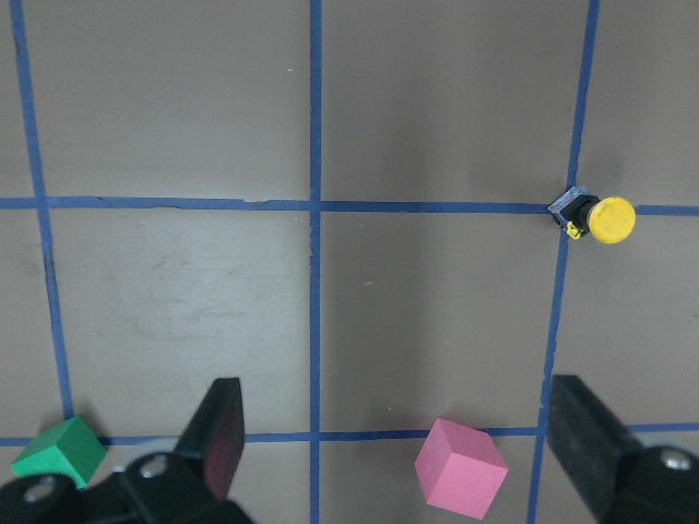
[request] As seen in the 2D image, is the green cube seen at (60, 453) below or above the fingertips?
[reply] Below.
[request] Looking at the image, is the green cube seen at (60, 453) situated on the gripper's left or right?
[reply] Left.
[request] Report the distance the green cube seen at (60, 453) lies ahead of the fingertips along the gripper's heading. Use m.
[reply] 0.260 m.
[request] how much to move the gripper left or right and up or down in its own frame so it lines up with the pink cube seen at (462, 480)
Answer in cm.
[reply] Right 8.0 cm, down 22.9 cm.
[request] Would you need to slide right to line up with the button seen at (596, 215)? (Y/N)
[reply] Y.
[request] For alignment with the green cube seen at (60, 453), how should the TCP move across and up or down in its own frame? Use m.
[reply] Left 0.287 m, down 0.195 m.
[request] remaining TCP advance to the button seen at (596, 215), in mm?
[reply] 268 mm.
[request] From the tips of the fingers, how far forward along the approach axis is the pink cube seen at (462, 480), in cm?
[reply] 27.9 cm.
